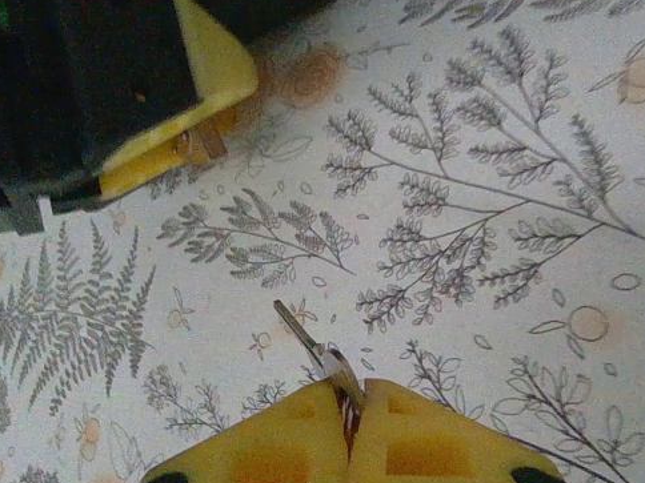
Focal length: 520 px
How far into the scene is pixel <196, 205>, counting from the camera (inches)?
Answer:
9.2 inches
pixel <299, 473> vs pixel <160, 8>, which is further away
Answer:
pixel <160, 8>
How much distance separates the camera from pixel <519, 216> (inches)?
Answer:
5.8 inches
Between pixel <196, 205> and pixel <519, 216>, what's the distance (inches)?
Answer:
5.6 inches
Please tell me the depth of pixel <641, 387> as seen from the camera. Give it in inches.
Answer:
4.7 inches
